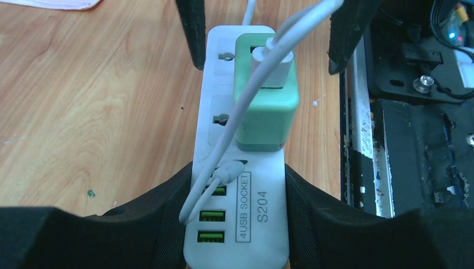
From the fingertips, the distance to the mint-green cube-shaped plug adapter at [262, 134] comes to 4.6 cm.
To line the gripper up with the white power strip at [252, 246], it needs to move 0.7 cm right.
